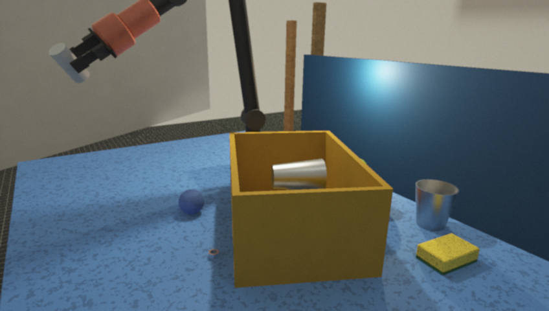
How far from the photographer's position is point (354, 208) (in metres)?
0.58

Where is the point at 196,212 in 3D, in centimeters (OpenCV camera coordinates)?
(-18.2, 13.4, 83.6)

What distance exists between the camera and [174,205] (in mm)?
892

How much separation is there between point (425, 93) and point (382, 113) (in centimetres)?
19.2

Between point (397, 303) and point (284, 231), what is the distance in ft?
0.70

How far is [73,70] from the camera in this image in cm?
78.0

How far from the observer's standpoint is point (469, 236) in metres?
0.77

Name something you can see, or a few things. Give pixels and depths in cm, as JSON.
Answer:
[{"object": "ball", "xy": [191, 201], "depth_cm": 81.5}, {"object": "cup", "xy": [300, 175], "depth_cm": 72.4}, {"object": "sponge", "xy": [447, 253], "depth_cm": 65.4}]

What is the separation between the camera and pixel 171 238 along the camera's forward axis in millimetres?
747

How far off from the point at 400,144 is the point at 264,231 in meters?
0.87

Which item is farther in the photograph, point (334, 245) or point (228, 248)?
point (228, 248)

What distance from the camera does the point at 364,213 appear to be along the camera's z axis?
0.59 m

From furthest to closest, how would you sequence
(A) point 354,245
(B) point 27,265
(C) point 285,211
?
(B) point 27,265, (A) point 354,245, (C) point 285,211

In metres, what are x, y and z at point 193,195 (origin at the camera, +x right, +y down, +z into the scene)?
(-0.187, 0.093, 0.821)

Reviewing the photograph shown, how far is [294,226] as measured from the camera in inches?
22.81

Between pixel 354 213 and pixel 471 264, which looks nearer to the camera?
pixel 354 213

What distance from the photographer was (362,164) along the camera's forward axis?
693mm

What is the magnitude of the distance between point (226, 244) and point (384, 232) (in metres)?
0.31
